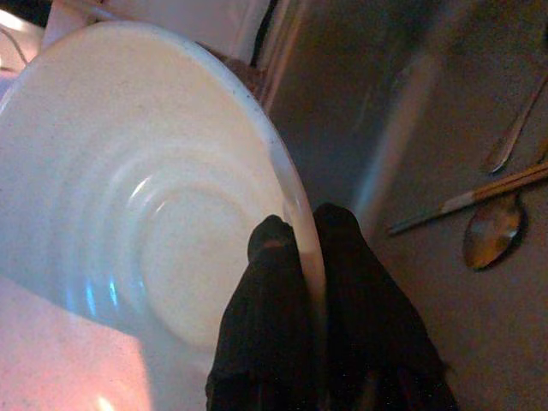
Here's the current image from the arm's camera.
Q: The point at x=495, y=196 — depth? In cm, please.
A: 30.7 centimetres or so.
Q: Distance of the point at x=373, y=361 from the lens? In cm, please.
A: It's roughly 5.6 centimetres from the lens.
Q: Please report the distance between the lens and the point at x=259, y=242. In cm, please.
A: Somewhere near 7.8 centimetres.
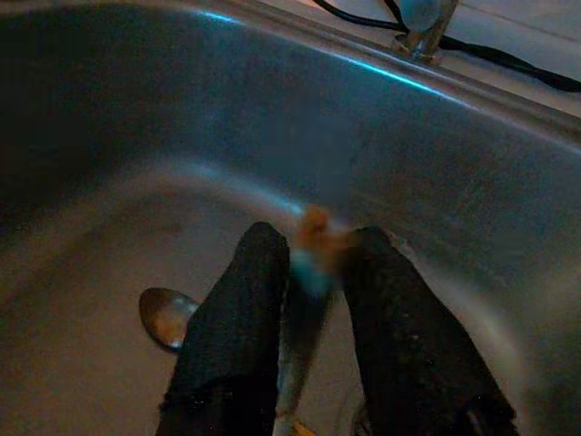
Q: The point at x=389, y=163 — depth? In cm, please.
A: 31.0 centimetres or so.
Q: Distance of the point at x=520, y=349 from the lens? In cm, please.
A: It's roughly 29.4 centimetres from the lens.
Q: Please report the distance between the lens and the point at x=369, y=133. In cm, please.
A: Somewhere near 30.3 centimetres.
